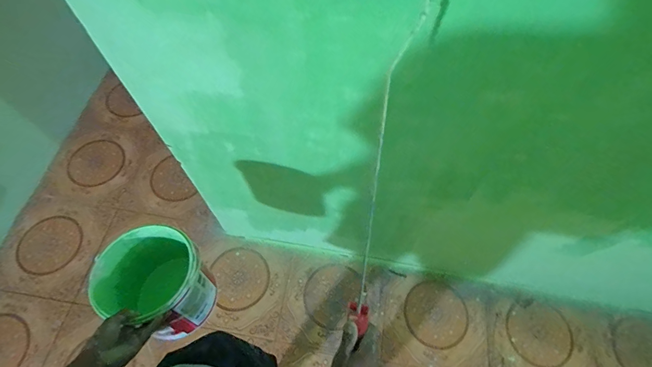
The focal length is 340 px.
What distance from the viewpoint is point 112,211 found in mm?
1583

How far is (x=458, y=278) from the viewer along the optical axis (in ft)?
4.516

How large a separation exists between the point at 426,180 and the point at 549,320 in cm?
98.0

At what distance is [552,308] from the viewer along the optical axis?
4.421 feet

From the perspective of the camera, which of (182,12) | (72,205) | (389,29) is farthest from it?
(72,205)

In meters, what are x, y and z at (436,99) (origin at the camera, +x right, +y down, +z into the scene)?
(0.189, -0.144, 0.586)

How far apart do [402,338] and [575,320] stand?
0.675 metres

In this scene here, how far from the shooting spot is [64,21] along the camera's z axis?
119.0 centimetres

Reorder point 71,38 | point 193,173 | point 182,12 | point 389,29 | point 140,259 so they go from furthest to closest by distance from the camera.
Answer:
1. point 71,38
2. point 193,173
3. point 140,259
4. point 182,12
5. point 389,29

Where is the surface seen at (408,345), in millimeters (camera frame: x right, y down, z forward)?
(313, 613, 1300)

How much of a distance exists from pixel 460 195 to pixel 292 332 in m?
0.840

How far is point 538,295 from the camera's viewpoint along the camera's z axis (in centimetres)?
135.7

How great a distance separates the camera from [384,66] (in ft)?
1.710

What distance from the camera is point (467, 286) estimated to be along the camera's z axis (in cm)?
137.0

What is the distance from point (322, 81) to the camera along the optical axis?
587 mm

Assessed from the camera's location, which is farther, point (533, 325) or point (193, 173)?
point (533, 325)

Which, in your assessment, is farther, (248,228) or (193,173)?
(248,228)

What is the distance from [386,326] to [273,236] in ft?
1.895

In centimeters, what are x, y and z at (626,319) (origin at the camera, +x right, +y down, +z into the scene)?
(113.6, 51.4, 129.5)

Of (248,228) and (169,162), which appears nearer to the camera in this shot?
(248,228)

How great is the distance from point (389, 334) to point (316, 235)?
47.6 cm

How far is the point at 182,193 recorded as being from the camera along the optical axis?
5.197 feet

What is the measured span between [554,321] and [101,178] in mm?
2055
